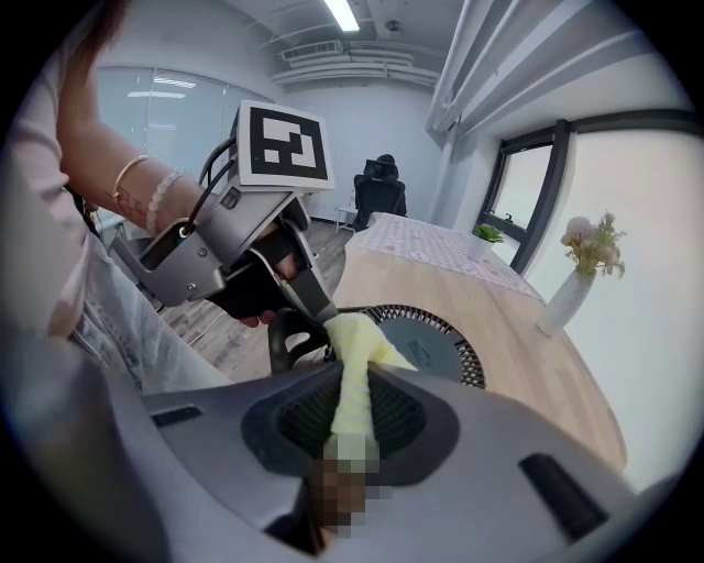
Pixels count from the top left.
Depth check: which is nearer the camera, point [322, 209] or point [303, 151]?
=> Point [303, 151].
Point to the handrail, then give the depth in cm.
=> Not in the image.
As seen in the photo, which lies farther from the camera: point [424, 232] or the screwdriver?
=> Not in the image.
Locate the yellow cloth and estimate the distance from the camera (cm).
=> [363, 343], 10.9 centimetres
